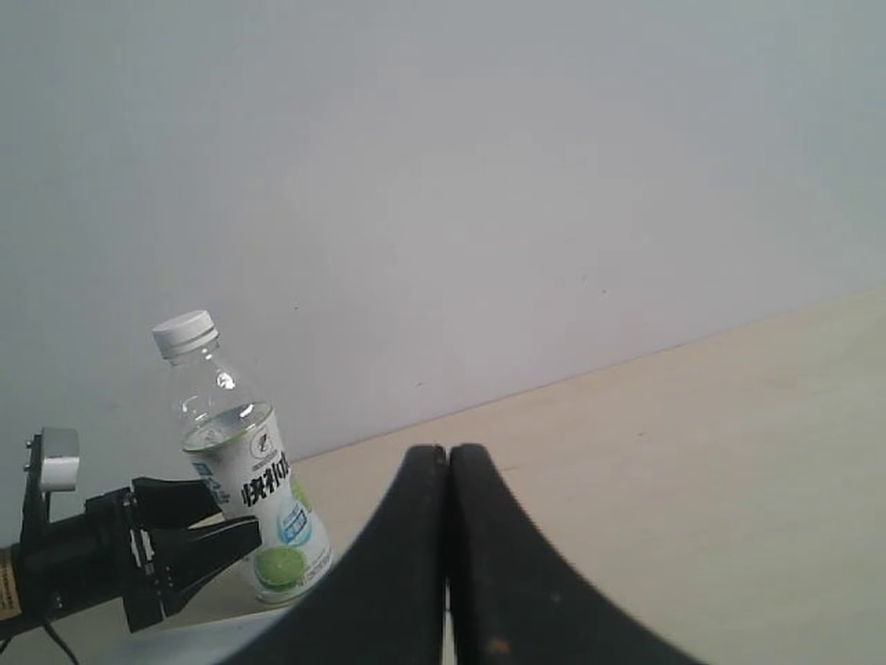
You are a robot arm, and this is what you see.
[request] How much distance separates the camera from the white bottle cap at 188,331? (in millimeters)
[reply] 447
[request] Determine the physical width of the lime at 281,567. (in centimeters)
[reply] 3.5
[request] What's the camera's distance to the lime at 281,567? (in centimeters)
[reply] 48.6
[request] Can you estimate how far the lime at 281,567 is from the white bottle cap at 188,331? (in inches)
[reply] 7.1
